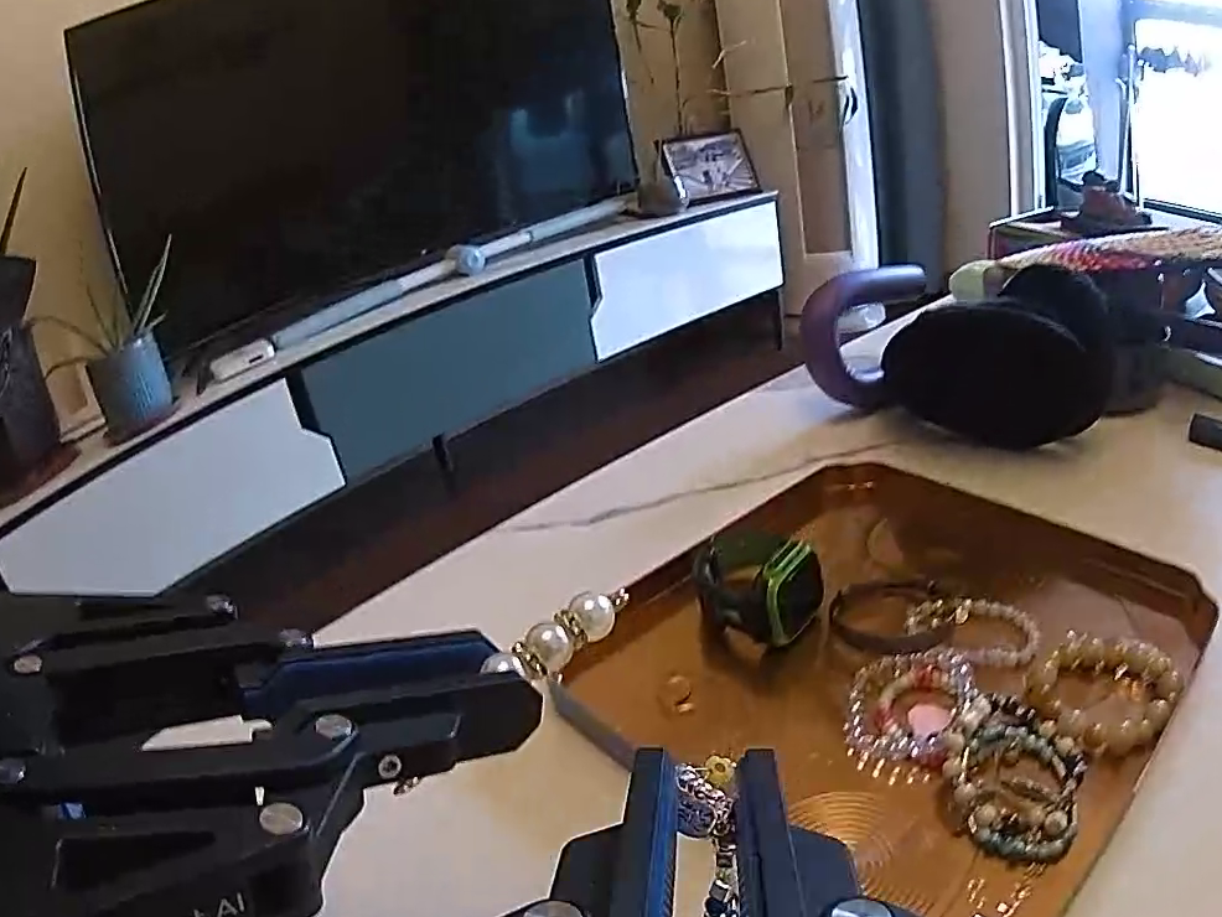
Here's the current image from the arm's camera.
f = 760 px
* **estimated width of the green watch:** 0.06 m.
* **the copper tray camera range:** 0.35 m.
